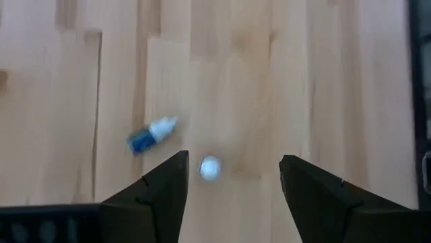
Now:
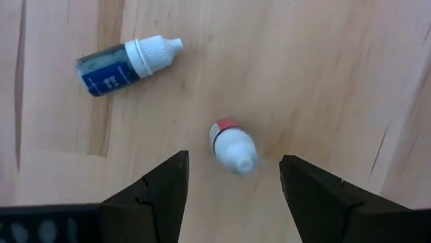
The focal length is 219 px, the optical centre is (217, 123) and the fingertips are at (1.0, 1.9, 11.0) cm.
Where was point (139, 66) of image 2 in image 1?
[156, 136]
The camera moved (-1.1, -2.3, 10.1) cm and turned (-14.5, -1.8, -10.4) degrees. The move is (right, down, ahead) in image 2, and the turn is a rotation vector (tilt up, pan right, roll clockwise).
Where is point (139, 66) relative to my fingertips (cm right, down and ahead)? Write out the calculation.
Match in image 1: (156, 136)
Lens distortion: small
Corrected for the turn = (156, 136) rotated by (14.5, 1.8, 10.4) degrees = (166, 70)
Parallax in x = 166 - 139 = 27 px
Pixels from centre = 166 - 217 = -51 px
Depth = (focal length · move right - pixels from centre · move ahead) / parallax = (219 · (-1.1) - (-51) · 10.1) / 27 = (-240.9 - (-515.1)) / 27 = 274.2 / 27 = 10.2 cm
Right of the camera = (x - centre x) · depth / focal length = (139 - 217) · 10.2 / 219 = -3.6 cm
Down from the camera = (y - centre y) · depth / focal length = (66 - 123) · 10.2 / 219 = -2.7 cm
From the fingertips = (right, down, depth) - fingertips = (-3.6, -2.7, 10.2) - (1.0, 1.9, 11.0) = (-4.6, -4.6, -0.8) cm
Would closing now pinch that exact spot? no
